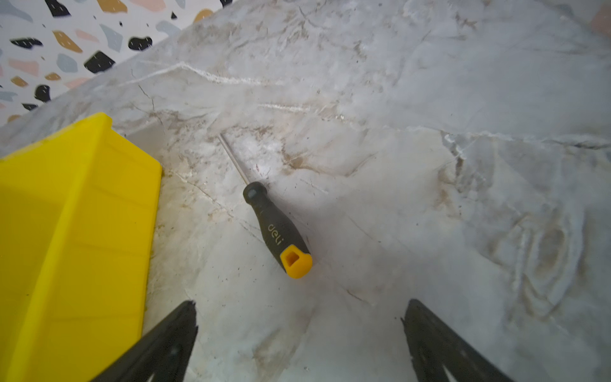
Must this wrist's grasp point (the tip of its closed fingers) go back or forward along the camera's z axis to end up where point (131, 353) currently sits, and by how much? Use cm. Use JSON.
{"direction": "back", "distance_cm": 2.9}

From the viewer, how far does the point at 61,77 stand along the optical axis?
45.2 centimetres

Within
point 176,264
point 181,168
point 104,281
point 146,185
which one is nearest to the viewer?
point 104,281

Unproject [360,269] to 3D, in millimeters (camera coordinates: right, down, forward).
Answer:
(42, 54, 154)

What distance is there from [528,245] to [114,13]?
648 mm

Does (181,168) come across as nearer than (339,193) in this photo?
No

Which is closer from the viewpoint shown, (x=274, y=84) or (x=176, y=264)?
(x=176, y=264)

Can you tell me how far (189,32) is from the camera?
1.294 ft

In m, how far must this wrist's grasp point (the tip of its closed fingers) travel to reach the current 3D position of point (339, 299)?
0.066

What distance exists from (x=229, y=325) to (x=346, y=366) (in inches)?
3.47

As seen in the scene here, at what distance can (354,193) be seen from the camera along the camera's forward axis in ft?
0.585

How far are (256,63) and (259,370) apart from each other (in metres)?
0.315

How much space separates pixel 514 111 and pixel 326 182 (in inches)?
6.13

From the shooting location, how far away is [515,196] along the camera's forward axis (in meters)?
0.145

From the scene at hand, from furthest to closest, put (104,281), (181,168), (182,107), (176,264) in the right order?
(182,107), (181,168), (176,264), (104,281)

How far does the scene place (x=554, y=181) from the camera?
0.142 metres

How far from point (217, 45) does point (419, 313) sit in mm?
409

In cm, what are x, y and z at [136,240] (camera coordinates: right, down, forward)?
(-15.3, 4.5, 19.8)

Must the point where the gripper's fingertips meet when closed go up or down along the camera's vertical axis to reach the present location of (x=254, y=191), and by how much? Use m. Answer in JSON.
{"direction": "up", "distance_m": 0.049}

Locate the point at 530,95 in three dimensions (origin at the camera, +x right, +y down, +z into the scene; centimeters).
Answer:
(18.2, -7.0, 17.0)

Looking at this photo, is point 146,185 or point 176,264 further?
point 146,185

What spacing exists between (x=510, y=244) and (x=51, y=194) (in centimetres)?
45.5

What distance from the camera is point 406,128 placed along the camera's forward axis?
189mm

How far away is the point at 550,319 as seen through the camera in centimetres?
11.7

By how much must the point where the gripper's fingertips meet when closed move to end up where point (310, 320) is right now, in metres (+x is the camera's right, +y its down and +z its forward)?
(0.008, 0.035, 0.055)

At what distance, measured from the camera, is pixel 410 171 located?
0.172 m

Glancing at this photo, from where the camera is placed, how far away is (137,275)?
0.627ft
